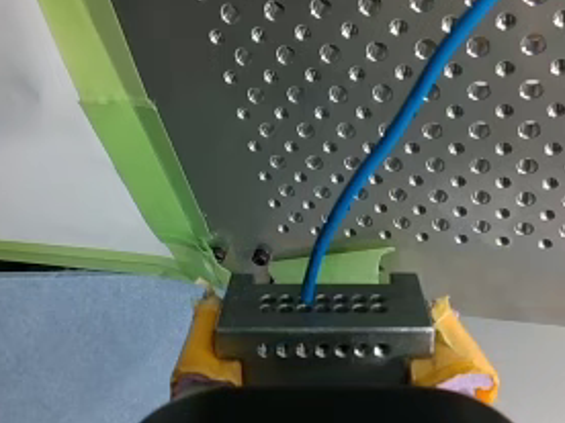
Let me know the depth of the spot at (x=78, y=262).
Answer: Roughly 473 mm
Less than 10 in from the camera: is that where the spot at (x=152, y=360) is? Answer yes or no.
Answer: No
